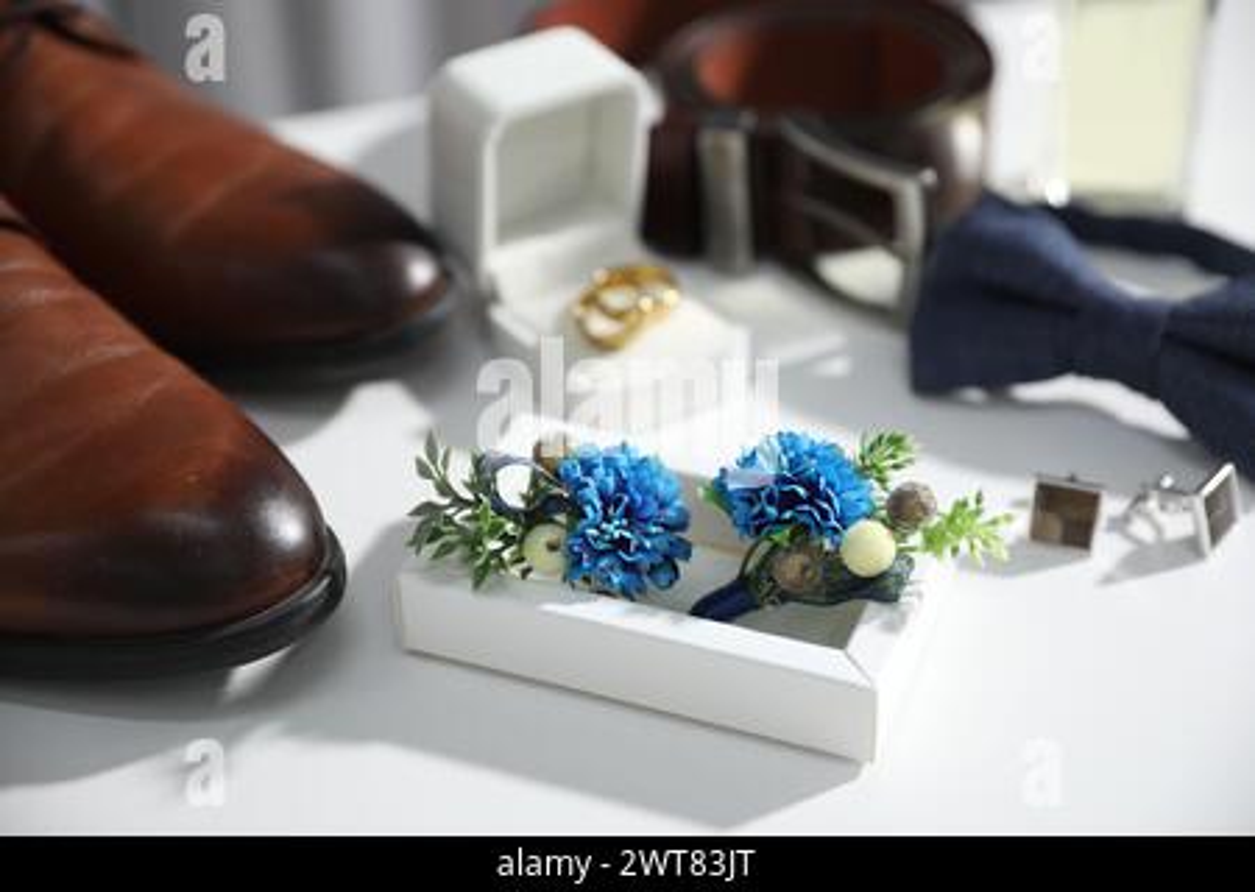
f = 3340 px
How wide does the belt buckle at (812, 210) measure? -> 1.7 inches
How wide does the green foliage sprig at (464, 519) measure? -> 1.0 inches
Give me a length estimate for the belt buckle at (812, 210). -> 2.7 inches
Identify whichever of the belt buckle at (812, 210) and the green foliage sprig at (464, 519) lies farther from the camera. -> The belt buckle
